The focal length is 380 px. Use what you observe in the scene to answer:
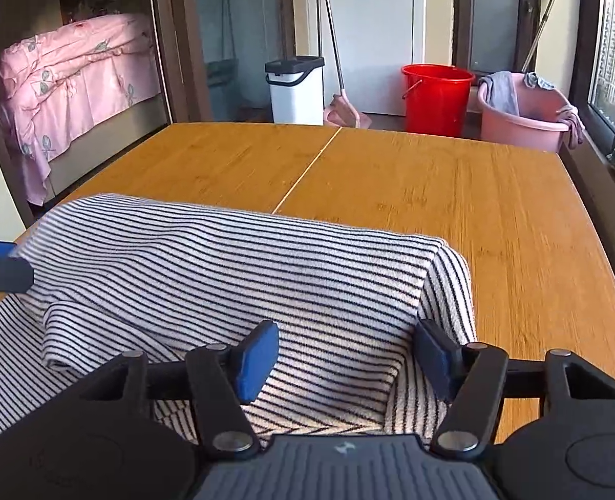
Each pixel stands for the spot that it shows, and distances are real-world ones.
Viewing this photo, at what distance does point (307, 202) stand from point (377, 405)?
0.219 m

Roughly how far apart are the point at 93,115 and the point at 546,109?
1.984 metres

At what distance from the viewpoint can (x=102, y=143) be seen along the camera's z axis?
61.64 inches

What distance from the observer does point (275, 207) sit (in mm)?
324

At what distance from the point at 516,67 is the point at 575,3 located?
1.579 ft

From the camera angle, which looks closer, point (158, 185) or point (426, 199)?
point (426, 199)

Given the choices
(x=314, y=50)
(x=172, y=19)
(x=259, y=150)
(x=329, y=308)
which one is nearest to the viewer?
(x=329, y=308)

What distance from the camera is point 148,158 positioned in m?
0.444

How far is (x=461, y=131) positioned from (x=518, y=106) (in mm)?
310

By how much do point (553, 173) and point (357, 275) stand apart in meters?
0.297

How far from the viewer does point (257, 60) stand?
183.0cm

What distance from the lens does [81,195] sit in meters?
0.380

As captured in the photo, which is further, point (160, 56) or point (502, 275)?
point (160, 56)

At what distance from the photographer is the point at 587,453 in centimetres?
4.3

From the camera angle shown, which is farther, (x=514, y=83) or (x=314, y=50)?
(x=314, y=50)

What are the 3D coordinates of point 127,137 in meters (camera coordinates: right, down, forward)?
(-0.914, -0.553, 1.706)

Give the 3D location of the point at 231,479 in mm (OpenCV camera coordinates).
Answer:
(-13, 35, 50)

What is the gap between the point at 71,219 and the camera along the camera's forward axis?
22.9 centimetres

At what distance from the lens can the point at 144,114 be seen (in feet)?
5.767

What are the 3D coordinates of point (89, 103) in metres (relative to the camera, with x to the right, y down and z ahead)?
(-0.974, -0.624, 1.385)

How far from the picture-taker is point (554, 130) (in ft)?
3.644

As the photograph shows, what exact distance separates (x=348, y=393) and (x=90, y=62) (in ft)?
5.640

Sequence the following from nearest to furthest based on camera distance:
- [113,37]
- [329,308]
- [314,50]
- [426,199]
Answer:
[329,308] → [426,199] → [113,37] → [314,50]
